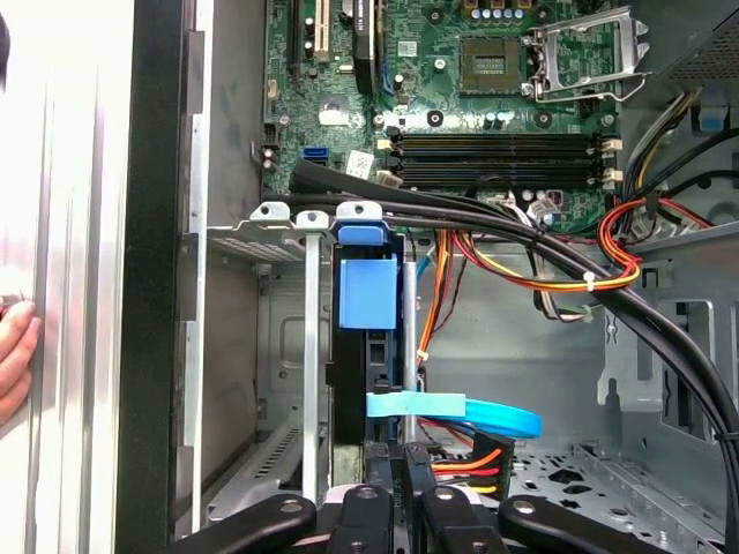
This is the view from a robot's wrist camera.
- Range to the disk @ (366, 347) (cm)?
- It's about 17.6 centimetres away.
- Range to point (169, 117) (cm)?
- It's about 16.1 centimetres away.
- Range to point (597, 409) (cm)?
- It's about 32.0 centimetres away.
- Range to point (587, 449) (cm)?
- It's about 31.1 centimetres away.
